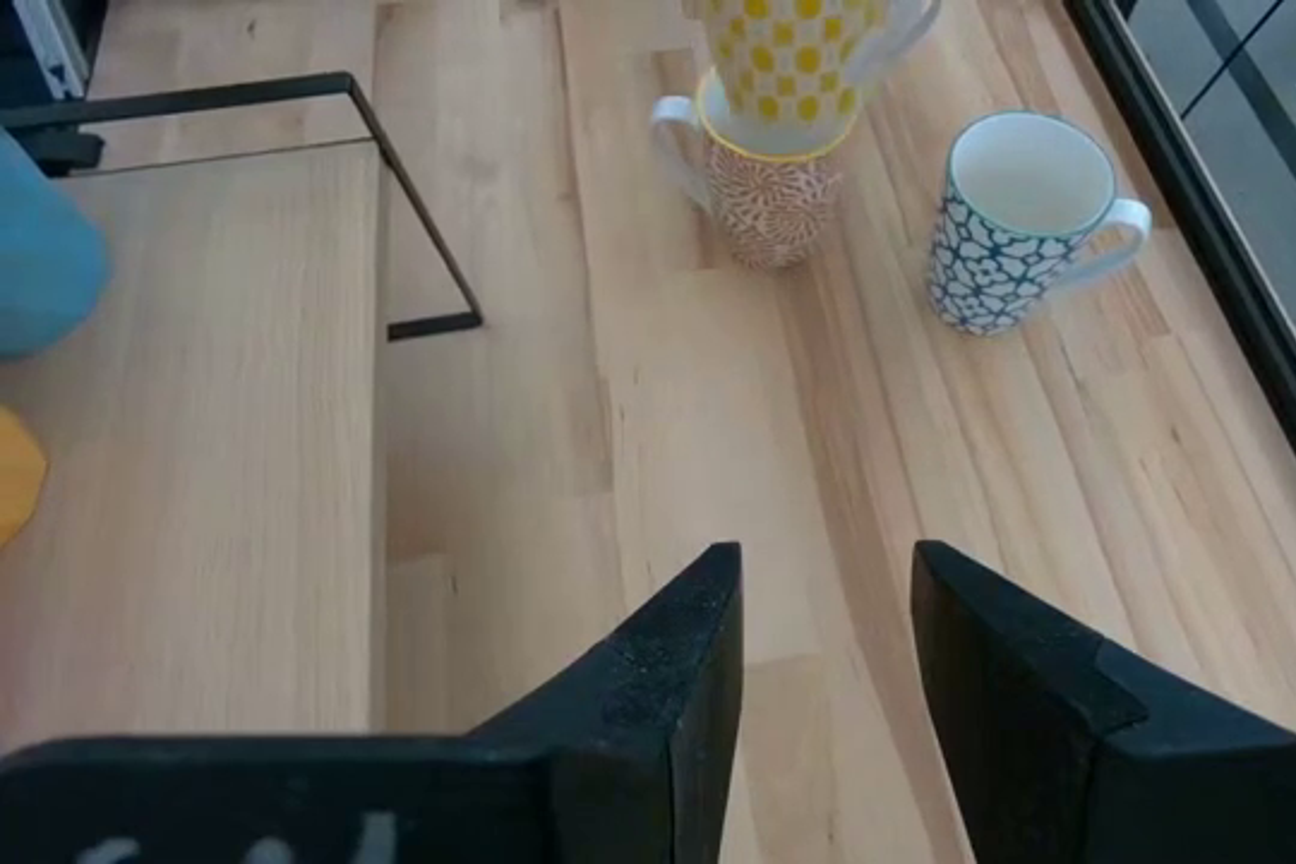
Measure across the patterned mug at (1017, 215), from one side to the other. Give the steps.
Physical size: about 9.9 cm
Opposite edges: (969, 127), (1058, 289)
Size in the image = sqrt((1058 - 969)^2 + (289 - 127)^2) = 185 px
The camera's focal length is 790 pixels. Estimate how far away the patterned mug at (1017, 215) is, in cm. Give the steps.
Depth = focal length * physical size / size in the image = 790 * 9.9 / 185 = 42.3 cm
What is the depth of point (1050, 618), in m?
0.081
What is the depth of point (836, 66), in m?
0.361
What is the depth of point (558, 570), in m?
0.413
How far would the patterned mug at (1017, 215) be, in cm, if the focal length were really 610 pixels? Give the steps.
Depth = focal length * physical size / size in the image = 610 * 9.9 / 185 = 32.6 cm
